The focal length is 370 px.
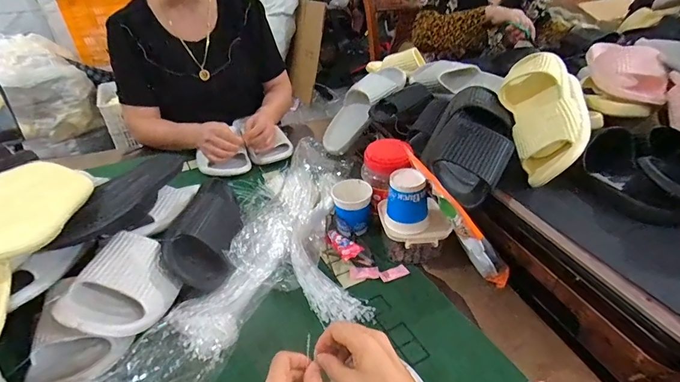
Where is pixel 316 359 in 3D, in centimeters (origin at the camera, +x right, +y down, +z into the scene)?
(-2.6, 18.7, 41.7)

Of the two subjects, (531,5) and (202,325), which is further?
(531,5)

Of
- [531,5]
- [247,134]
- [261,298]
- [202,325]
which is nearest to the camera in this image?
[202,325]

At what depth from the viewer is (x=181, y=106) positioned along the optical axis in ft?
3.470

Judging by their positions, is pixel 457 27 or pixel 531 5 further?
pixel 531 5

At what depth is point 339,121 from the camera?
3.141 ft

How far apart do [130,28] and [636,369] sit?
47.20 inches

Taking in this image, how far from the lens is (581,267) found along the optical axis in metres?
0.485

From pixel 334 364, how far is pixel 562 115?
499mm

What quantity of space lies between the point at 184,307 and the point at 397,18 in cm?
155.9

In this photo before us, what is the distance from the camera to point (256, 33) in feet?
3.450

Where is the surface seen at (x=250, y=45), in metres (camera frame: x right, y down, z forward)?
(-0.250, -0.408, 1.050)

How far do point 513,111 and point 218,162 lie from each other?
62.1 centimetres

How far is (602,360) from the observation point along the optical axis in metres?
0.476

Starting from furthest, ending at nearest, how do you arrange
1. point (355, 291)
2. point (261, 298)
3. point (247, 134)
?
point (247, 134)
point (355, 291)
point (261, 298)

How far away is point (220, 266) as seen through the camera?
0.549 m

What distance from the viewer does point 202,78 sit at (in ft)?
3.365

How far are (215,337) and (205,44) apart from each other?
0.814m

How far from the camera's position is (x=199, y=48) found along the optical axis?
3.284ft

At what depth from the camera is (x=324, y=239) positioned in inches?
25.23

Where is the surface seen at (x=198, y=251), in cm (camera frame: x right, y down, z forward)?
(-20.0, 8.5, 53.0)

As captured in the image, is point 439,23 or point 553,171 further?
point 439,23

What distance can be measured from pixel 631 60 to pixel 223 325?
2.834ft
